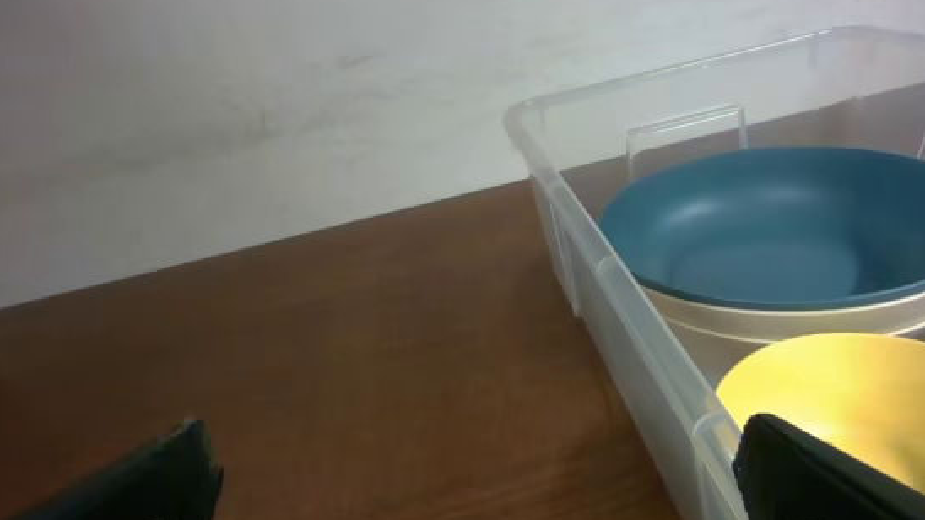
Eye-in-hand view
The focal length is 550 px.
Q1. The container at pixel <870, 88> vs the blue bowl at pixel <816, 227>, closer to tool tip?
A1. blue bowl

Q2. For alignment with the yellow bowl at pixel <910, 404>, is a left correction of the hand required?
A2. nope

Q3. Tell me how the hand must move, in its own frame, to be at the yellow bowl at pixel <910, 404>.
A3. 7.2 inches to the right, then 3.4 inches down, then 4.3 inches forward

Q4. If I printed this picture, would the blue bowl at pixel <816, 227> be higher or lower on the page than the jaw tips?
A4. higher

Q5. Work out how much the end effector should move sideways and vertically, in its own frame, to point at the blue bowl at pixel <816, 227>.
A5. 9.0 inches to the right, then 3.0 inches down

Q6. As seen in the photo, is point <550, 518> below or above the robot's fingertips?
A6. below

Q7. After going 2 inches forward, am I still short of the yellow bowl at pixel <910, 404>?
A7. yep

